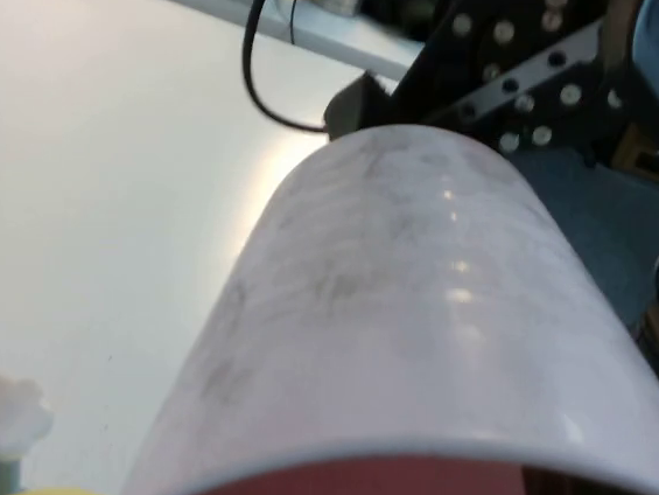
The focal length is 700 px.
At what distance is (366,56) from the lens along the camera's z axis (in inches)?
41.38

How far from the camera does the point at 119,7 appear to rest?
906 mm

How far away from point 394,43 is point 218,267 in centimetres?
67.8

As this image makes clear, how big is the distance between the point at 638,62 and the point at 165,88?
67.9cm

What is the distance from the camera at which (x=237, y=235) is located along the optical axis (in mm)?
609

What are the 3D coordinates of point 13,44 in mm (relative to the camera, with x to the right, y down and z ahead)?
(-330, -212, 737)

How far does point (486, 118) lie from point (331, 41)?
0.862m

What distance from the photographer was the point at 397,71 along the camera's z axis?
106.4 centimetres

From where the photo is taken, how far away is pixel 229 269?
0.569m

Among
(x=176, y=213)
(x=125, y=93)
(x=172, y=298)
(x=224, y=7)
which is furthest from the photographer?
(x=224, y=7)

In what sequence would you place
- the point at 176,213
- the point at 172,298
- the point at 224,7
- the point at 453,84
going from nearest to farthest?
the point at 453,84, the point at 172,298, the point at 176,213, the point at 224,7

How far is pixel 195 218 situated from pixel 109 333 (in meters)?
0.159

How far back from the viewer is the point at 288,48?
100.7 cm

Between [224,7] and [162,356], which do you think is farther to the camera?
[224,7]

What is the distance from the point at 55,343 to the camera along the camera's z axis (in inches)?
17.82

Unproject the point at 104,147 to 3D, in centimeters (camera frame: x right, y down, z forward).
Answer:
(-20.6, -9.2, 64.5)

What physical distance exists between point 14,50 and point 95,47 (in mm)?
94

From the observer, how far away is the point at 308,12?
1.101 metres

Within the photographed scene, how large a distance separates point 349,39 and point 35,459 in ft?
2.705

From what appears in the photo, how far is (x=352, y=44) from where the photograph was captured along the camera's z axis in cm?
105.2

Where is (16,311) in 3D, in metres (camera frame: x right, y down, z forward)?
(-0.205, 0.042, 0.462)

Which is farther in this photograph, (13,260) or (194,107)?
(194,107)

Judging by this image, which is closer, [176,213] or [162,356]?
[162,356]
